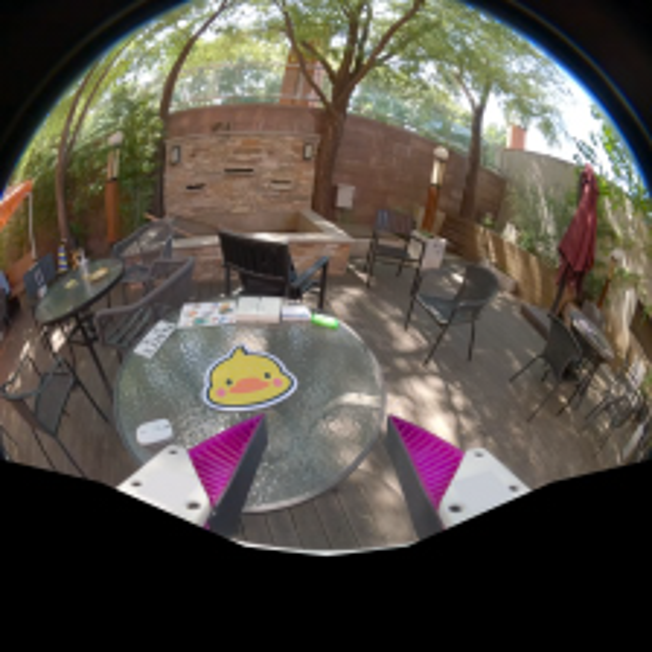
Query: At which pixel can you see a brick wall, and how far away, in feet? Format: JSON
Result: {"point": [248, 161], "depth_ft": 11}
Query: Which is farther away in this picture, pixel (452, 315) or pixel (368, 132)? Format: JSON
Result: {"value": "pixel (368, 132)"}
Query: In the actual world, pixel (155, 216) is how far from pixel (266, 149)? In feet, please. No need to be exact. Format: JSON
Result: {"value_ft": 7}
